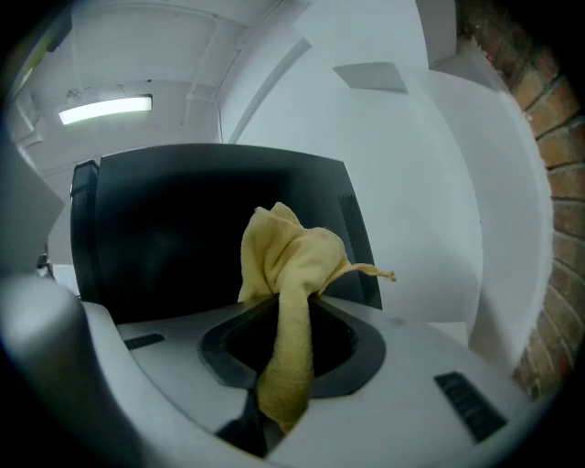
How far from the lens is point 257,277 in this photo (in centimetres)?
10.3

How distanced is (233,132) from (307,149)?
0.924 metres

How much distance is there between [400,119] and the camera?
313 millimetres

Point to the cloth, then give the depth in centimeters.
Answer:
[288,266], 10.3 centimeters

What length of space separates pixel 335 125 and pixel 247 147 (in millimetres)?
537

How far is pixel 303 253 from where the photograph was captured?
0.350 feet

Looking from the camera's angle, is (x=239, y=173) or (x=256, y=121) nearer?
(x=239, y=173)

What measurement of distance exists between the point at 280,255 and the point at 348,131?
589 mm

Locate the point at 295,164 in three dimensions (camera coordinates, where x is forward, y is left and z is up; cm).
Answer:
(18.2, -0.2, 9.0)

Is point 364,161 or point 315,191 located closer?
point 315,191

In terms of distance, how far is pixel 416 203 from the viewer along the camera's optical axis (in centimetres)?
34.5

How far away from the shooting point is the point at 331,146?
53.0cm

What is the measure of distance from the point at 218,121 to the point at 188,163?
1.976 m

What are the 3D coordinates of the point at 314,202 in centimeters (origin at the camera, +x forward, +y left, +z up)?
(18.8, -2.9, 3.8)

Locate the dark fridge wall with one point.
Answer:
(165, 239)

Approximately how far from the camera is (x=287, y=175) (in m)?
0.171

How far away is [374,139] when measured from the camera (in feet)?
1.313

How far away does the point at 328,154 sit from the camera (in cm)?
54.9

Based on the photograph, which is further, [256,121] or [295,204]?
[256,121]
